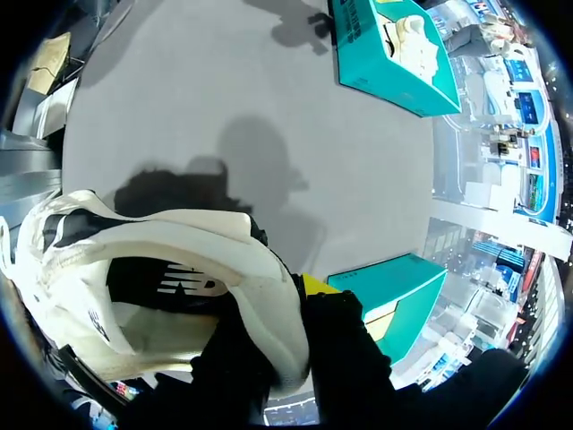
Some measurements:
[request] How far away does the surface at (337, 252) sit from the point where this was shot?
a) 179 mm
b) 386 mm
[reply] b
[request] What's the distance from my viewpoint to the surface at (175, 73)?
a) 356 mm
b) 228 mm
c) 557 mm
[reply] b
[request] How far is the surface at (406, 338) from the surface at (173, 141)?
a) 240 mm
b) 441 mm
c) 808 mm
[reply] c
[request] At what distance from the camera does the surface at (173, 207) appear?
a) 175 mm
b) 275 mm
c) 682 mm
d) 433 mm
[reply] b
